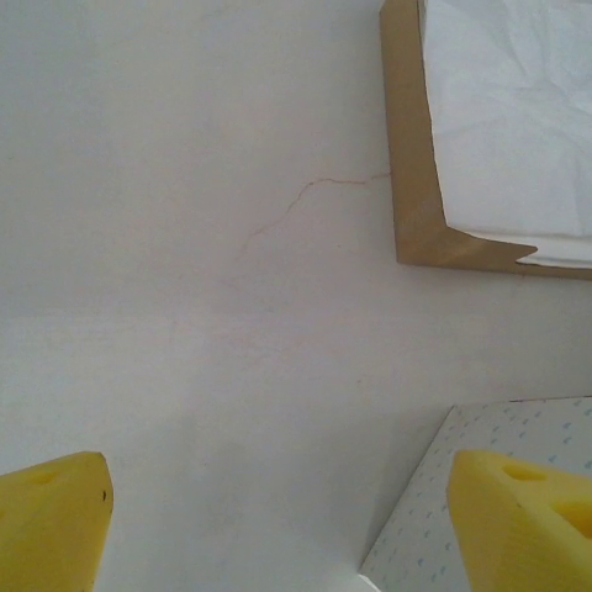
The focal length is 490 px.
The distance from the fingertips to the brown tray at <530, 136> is 30 cm.
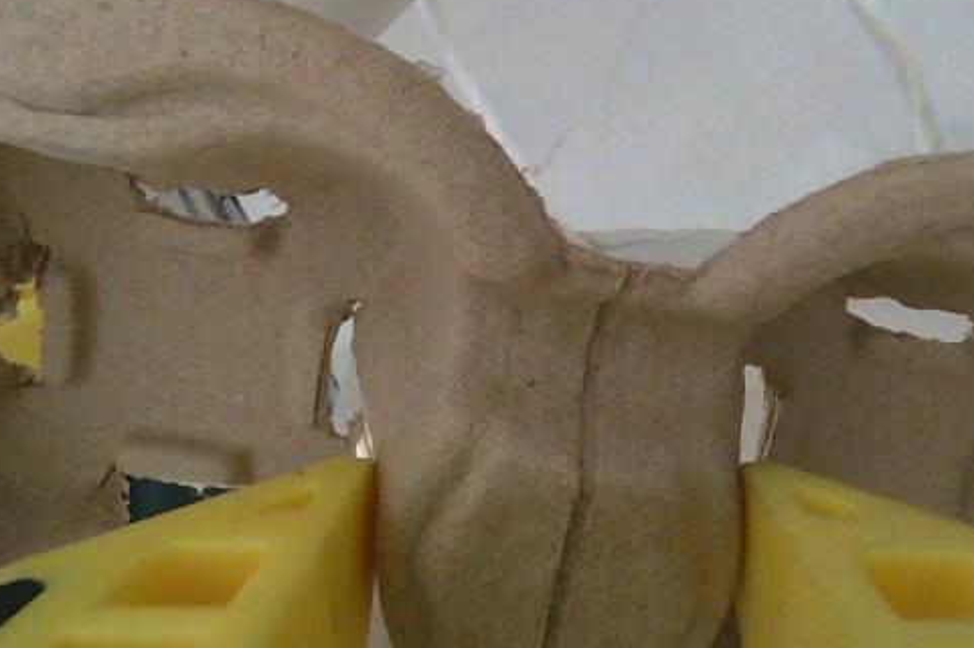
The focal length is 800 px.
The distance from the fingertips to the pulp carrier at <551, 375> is 2 cm.
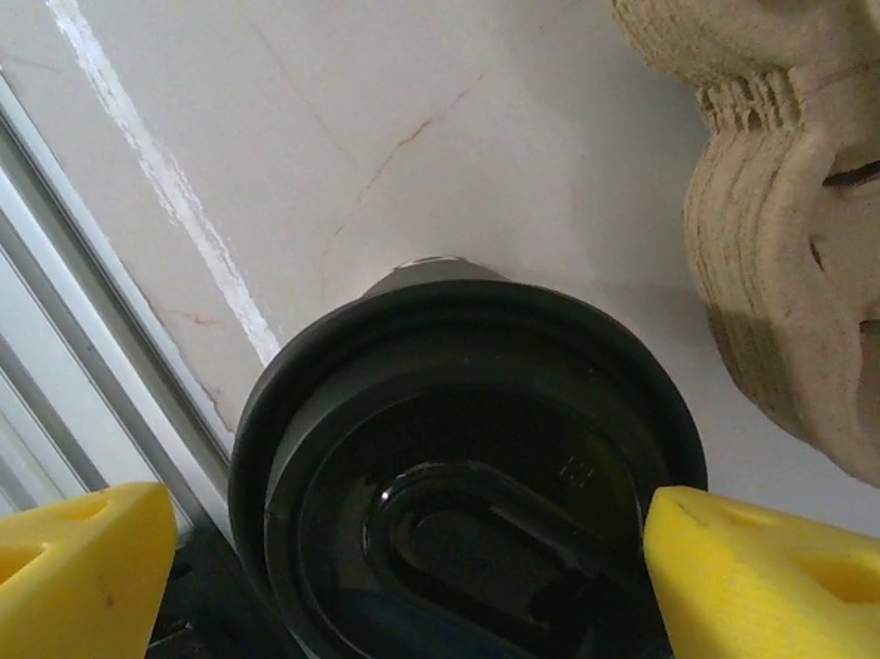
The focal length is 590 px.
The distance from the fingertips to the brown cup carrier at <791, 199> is 10 cm.
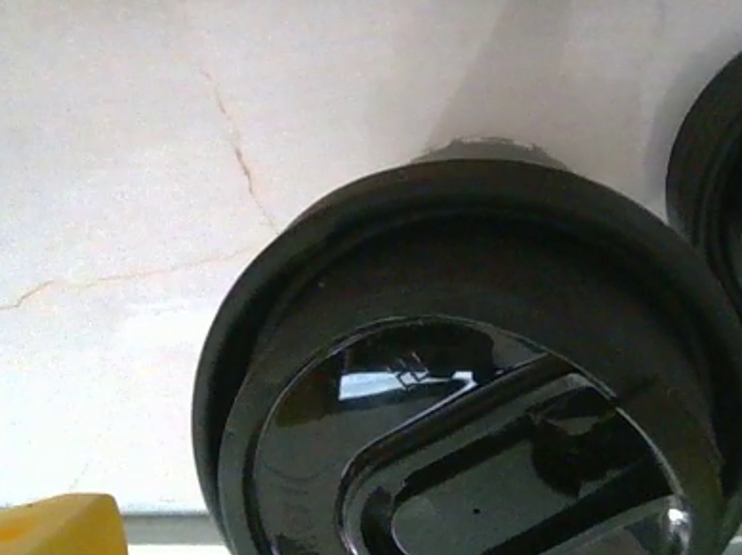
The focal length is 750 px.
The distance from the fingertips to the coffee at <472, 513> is 1 cm.
